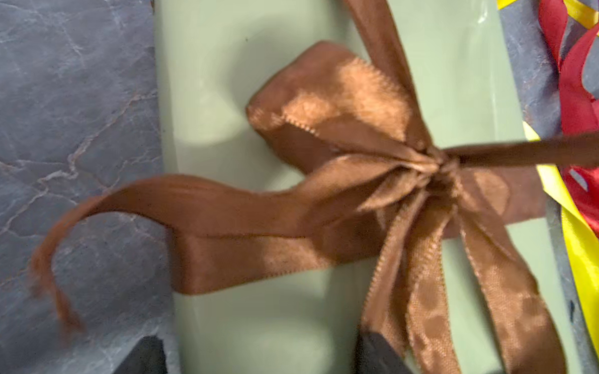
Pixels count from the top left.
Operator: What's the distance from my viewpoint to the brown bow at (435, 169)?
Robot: 4.2 in
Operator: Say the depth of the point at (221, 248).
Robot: 3.3 in
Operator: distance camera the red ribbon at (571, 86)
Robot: 10.2 in
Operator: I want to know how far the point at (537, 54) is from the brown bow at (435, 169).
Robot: 8.7 in
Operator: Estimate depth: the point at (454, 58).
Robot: 4.7 in
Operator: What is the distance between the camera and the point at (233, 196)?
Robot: 3.3 in
